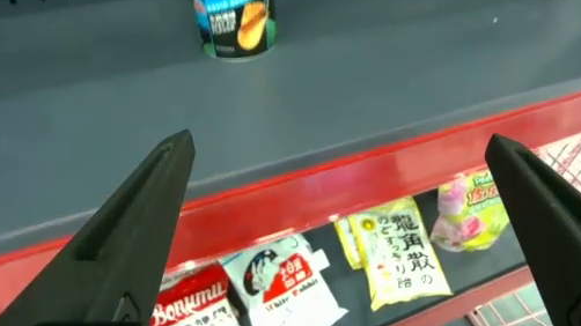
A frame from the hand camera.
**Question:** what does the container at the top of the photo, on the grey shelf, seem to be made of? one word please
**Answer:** metal

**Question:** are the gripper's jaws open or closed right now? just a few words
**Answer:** open, holding nothing

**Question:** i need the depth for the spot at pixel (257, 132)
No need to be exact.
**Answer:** 26 centimetres

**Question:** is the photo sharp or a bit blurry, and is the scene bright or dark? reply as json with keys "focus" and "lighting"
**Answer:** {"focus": "a bit blurry", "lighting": "bright"}

